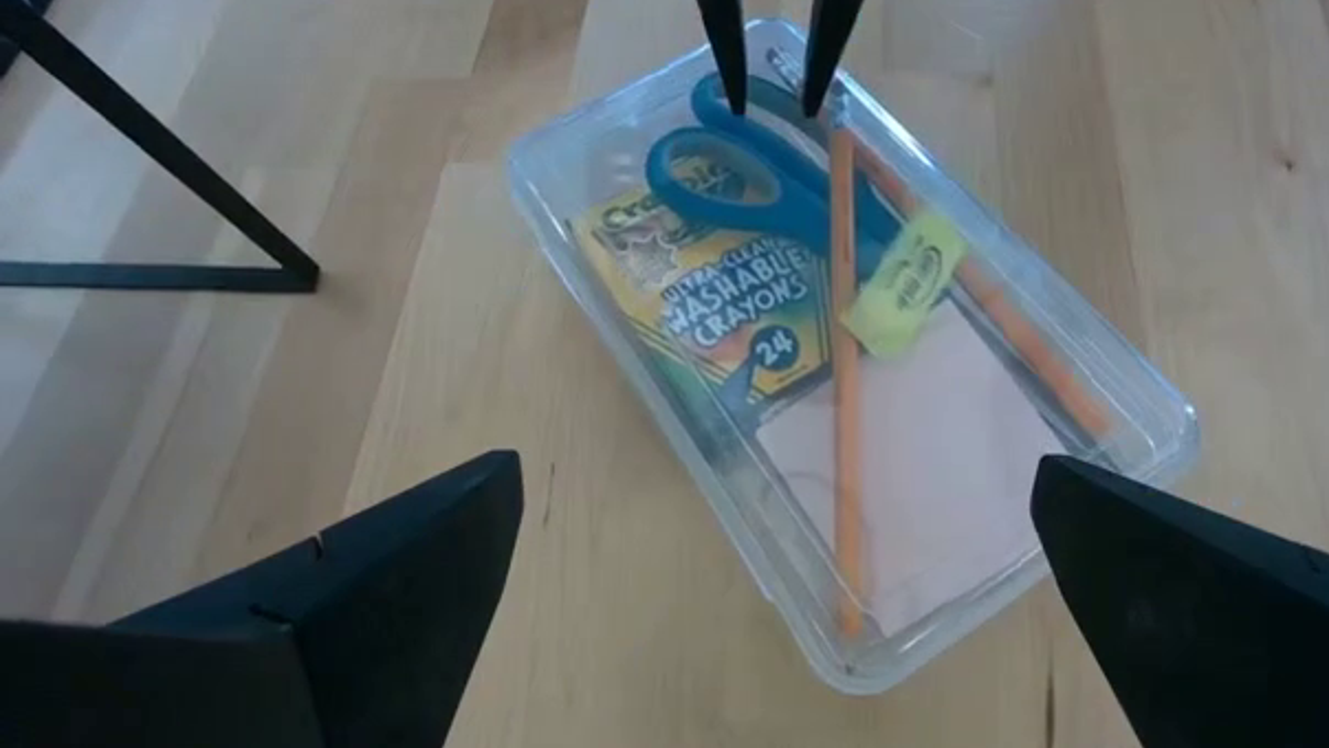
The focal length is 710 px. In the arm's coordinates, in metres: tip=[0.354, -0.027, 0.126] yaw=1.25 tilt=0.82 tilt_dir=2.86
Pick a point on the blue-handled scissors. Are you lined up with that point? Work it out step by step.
Blue-handled scissors: at (780, 174)
Where the gripper would land if lowered vertically: (764, 619)
Error right in the picture ≈ 0.011 m
Error up in the picture ≈ 0.145 m
Picture right, in the arm's axes = (cos(yaw), sin(yaw)) = (cos(1.25), sin(1.25)) = (0.315, 0.949)
Picture up, in the arm's axes = (-sin(yaw), cos(yaw)) = (-0.949, 0.315)
Move = error right × picture right + error up × picture up = 0.011 × (0.315, 0.949) + 0.145 × (-0.949, 0.315) = (-0.134, 0.056) m
New position = tip + move = (0.354, -0.027) + (-0.134, 0.056) = (0.220, 0.029) m
Length of the move = √((-0.134)² + 0.056²) = 0.145 m
Lined up (within 0.02 m)? 0.145 ≥ 0.02, so no
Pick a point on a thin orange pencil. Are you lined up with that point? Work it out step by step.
Thin orange pencil: at (843, 144)
Where the gripper would land if lowered vertically: (764, 619)
Error right in the picture ≈ 0.034 m
Error up in the picture ≈ 0.156 m
Picture right, in the arm's axes = (cos(yaw), sin(yaw)) = (cos(1.25), sin(1.25)) = (0.315, 0.949)
Picture up, in the arm's axes = (-sin(yaw), cos(yaw)) = (-0.949, 0.315)
Move = error right × picture right + error up × picture up = 0.034 × (0.315, 0.949) + 0.156 × (-0.949, 0.315) = (-0.137, 0.081) m
New position = tip + move = (0.354, -0.027) + (-0.137, 0.081) = (0.217, 0.054) m
Length of the move = √((-0.137)² + 0.081²) = 0.159 m
Lined up (within 0.02 m)? 0.159 ≥ 0.02, so no
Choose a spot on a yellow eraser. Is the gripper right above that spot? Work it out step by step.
Yellow eraser: at (887, 317)
Where the gripper would land if lowered vertically: (764, 619)
Error right in the picture ≈ 0.044 m
Error up in the picture ≈ 0.092 m
Picture right, in the arm's axes = (cos(yaw), sin(yaw)) = (cos(1.25), sin(1.25)) = (0.315, 0.949)
Picture up, in the arm's axes = (-sin(yaw), cos(yaw)) = (-0.949, 0.315)
Move = error right × picture right + error up × picture up = 0.044 × (0.315, 0.949) + 0.092 × (-0.949, 0.315) = (-0.073, 0.071) m
New position = tip + move = (0.354, -0.027) + (-0.073, 0.071) = (0.281, 0.044) m
Length of the move = √((-0.073)² + 0.071²) = 0.102 m
Lined up (within 0.02 m)? 0.102 ≥ 0.02, so no
